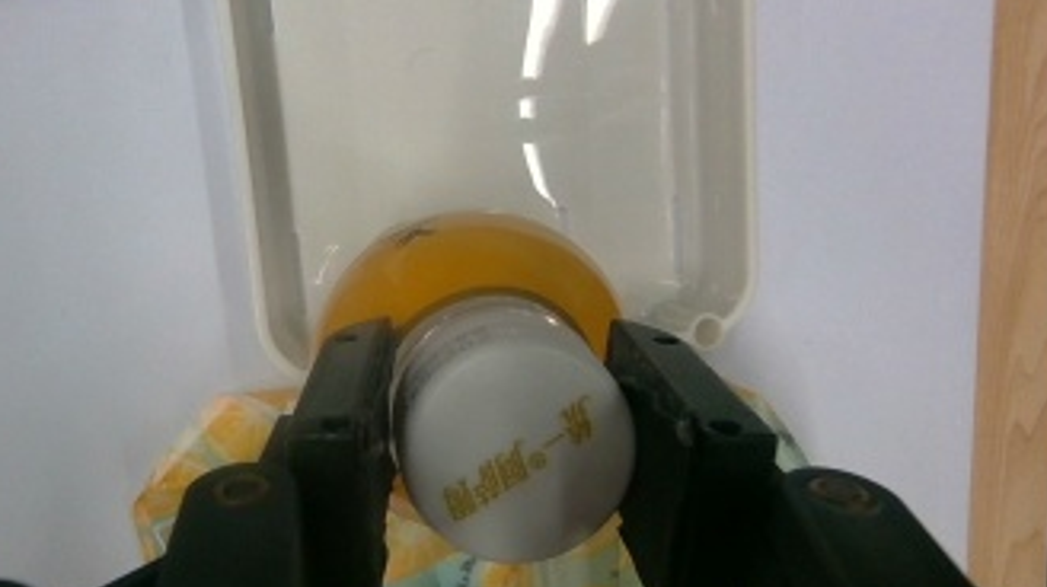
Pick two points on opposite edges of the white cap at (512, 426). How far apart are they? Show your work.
Actual size ≈ 3.0 cm
Endpoints: (407, 479), (612, 377)
Apparent size = sqrt((612 - 407)^2 + (479 - 377)^2) = 229 px
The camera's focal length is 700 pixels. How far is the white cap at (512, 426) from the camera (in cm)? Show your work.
Depth = focal length * actual size / apparent size = 700 * 3.0 / 229 = 9.2 cm
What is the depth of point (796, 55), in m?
0.313
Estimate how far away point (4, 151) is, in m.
0.273
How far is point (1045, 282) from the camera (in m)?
0.382
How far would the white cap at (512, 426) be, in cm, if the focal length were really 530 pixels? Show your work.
Depth = focal length * actual size / apparent size = 530 * 3.0 / 229 = 6.9 cm
